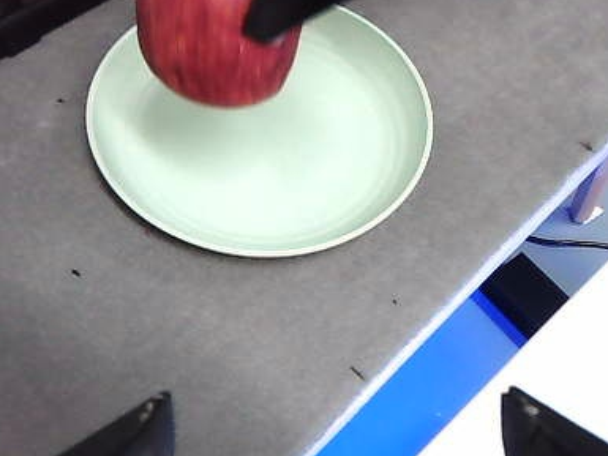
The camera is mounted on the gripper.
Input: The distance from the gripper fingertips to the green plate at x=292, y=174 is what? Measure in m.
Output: The fingertips are 0.302 m from the green plate at x=292, y=174.
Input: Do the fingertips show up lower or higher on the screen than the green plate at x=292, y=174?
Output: In the image, the fingertips appear lower than the green plate at x=292, y=174.
